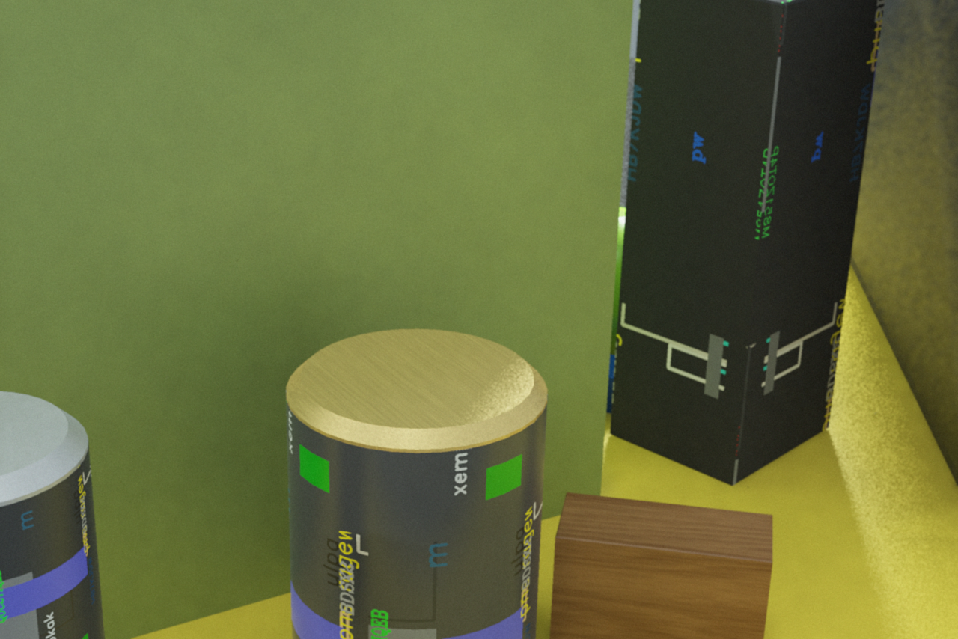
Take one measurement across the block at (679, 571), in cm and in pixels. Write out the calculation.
True span ~ 6.7 cm
Edges: (554, 565), (770, 576)
Span in pixels = sqrt((770 - 554)**2 + (576 - 565)**2) = 216 px
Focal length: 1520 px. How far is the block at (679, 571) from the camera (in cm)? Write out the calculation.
Distance = focal length * true span / span in pixels = 1520 * 6.7 / 216 = 47.1 cm
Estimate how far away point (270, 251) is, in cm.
47.2
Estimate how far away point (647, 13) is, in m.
0.565
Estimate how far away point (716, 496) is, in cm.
59.3
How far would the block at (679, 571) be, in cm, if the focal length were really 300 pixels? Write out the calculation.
Distance = focal length * true span / span in pixels = 300 * 6.7 / 216 = 9.3 cm
